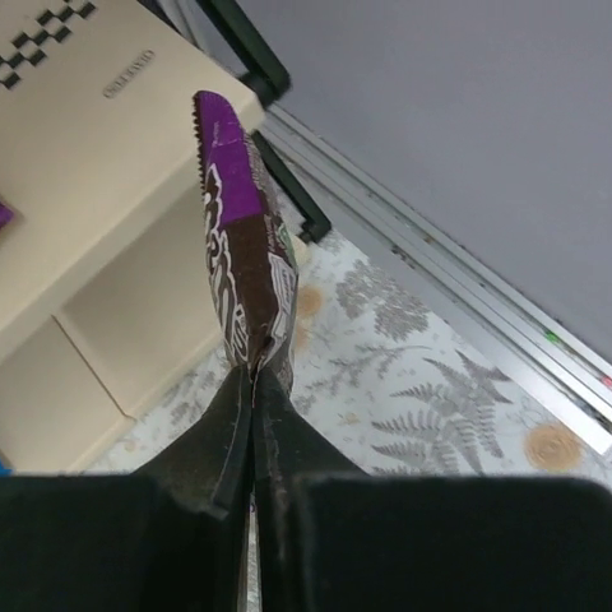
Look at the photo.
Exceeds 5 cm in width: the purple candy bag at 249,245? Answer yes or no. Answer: No
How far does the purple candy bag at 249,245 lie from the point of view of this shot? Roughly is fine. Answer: ~0.15 m
